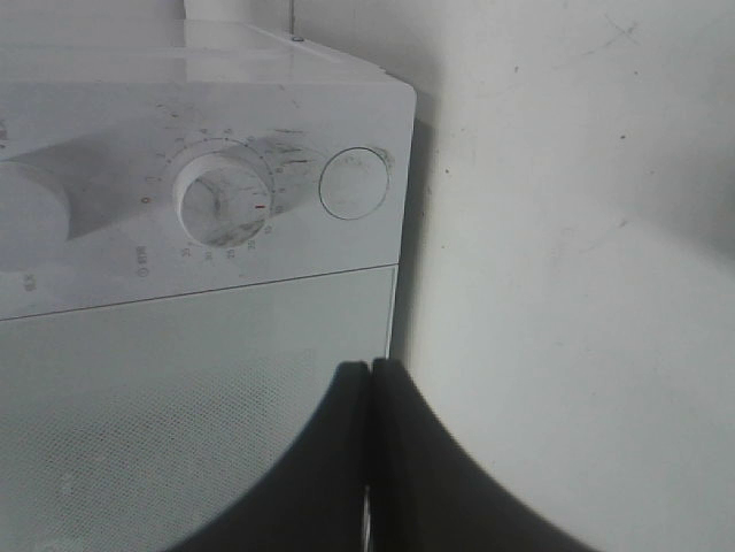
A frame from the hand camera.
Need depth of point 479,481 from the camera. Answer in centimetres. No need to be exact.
About 8 cm.
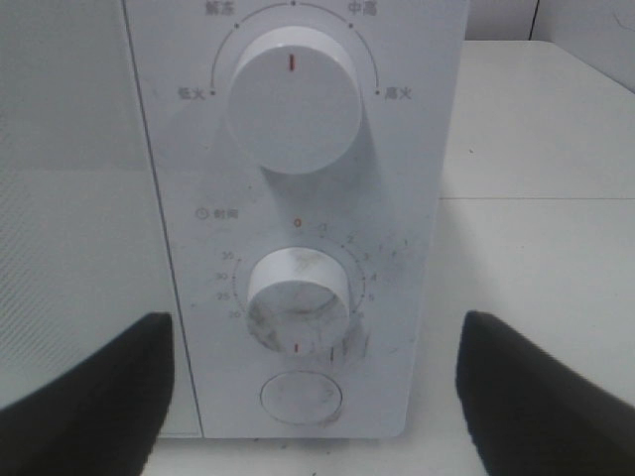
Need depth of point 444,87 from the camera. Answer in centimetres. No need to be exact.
About 15 cm.
